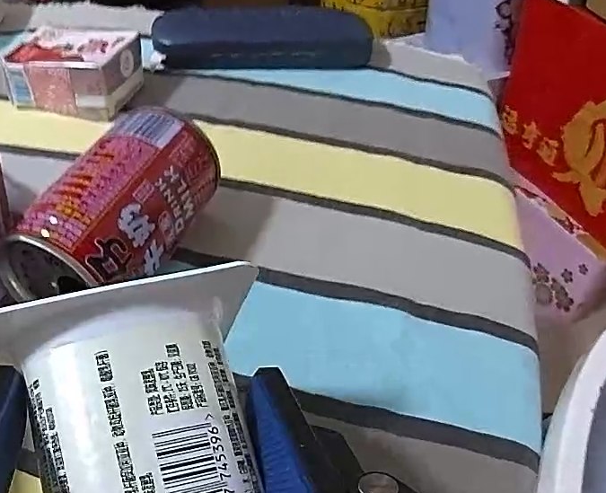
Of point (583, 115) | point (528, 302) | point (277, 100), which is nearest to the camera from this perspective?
point (528, 302)

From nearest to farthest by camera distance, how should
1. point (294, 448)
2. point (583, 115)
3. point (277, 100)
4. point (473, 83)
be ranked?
1. point (294, 448)
2. point (277, 100)
3. point (473, 83)
4. point (583, 115)

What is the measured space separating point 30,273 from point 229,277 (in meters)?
0.091

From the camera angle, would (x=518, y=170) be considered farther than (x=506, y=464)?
Yes

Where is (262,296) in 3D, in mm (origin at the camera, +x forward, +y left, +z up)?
(203, 15, -18)

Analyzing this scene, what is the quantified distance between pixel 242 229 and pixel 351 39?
0.175 m

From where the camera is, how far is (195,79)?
12.60 inches

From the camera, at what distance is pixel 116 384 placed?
9.1 cm

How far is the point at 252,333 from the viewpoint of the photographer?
19.0 centimetres

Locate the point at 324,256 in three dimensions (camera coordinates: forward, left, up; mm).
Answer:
(222, -9, -4)

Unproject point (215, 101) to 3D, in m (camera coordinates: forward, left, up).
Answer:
(0.302, 0.047, 0.082)

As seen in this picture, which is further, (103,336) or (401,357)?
(401,357)

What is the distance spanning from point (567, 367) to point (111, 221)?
0.850m

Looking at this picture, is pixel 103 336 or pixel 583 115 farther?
pixel 583 115

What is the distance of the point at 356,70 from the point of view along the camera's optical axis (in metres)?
0.348

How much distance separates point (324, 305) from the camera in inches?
8.03

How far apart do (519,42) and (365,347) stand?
0.772 meters

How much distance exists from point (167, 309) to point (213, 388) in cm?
1.8

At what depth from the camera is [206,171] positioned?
0.205 m

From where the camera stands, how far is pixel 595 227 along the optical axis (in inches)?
31.18

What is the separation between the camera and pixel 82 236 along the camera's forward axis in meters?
0.153

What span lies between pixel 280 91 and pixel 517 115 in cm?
66.8

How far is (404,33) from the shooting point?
0.977 metres
